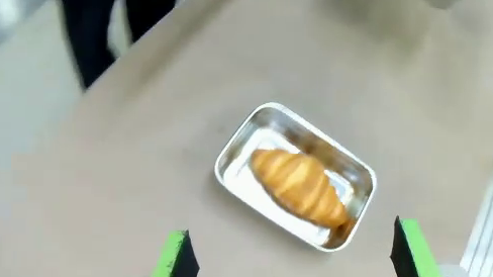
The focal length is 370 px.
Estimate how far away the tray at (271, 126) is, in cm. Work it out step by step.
Physical size ~ 12.9 cm
Edge pixels: (270, 220), (326, 135)
Size in pixels = sqrt((326 - 270)**2 + (220 - 135)**2) = 102 px
Distance from the camera = focal length * physical size / size in pixels = 370 * 12.9 / 102 = 46.8 cm
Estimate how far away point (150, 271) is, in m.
0.401
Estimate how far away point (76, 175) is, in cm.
42.3
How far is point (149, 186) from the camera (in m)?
0.443
